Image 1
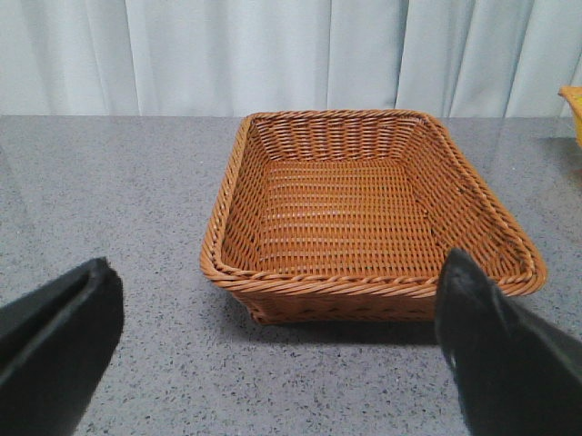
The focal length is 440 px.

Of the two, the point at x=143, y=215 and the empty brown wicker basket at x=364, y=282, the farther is the point at x=143, y=215.
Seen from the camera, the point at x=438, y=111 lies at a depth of 76.0 centimeters.
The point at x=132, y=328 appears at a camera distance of 34.4 centimeters.
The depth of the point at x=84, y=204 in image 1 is 50.5 centimeters.
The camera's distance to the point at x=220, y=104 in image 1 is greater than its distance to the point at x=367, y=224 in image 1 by 30.8 centimeters.
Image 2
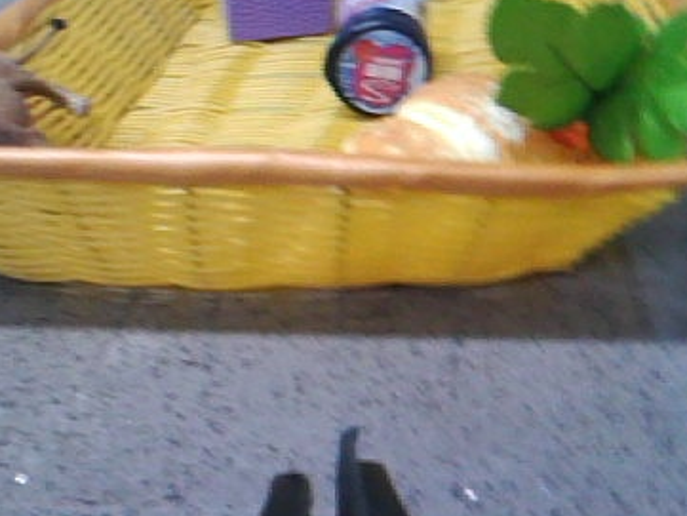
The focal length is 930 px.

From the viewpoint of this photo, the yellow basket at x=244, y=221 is 27.8 centimeters away.
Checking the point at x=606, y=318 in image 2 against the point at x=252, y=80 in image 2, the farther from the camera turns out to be the point at x=252, y=80 in image 2.
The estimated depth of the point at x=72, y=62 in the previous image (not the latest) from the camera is 70.5 centimeters.
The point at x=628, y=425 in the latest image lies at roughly 25.3 centimeters from the camera.
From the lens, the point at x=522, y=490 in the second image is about 23.3 centimeters away.
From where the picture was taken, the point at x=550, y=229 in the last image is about 27.8 centimeters away.
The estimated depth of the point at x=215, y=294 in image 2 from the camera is 32.3 centimeters.
